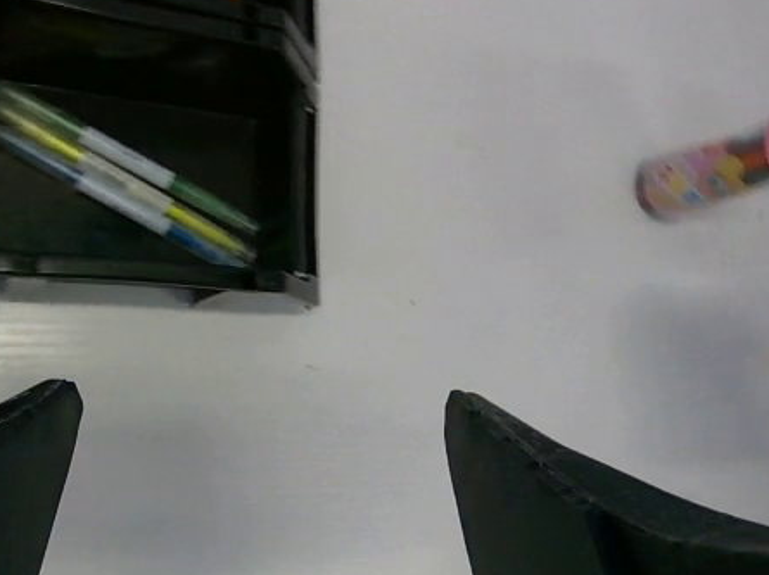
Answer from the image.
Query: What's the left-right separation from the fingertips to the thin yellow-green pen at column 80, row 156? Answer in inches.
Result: Roughly 3.8 in to the left for the thin yellow-green pen at column 80, row 156.
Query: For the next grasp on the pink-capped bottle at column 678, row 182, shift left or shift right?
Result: Hmm, right.
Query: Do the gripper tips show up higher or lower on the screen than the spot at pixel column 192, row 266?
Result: In the image, the gripper tips appear lower than the spot at pixel column 192, row 266.
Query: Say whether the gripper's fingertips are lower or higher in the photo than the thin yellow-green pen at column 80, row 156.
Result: The gripper's fingertips are lower in the photo.
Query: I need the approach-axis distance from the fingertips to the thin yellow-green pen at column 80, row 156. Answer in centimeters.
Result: Roughly 19.3 cm ahead of the tips.
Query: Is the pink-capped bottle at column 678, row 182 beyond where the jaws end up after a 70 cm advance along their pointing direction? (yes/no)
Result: no
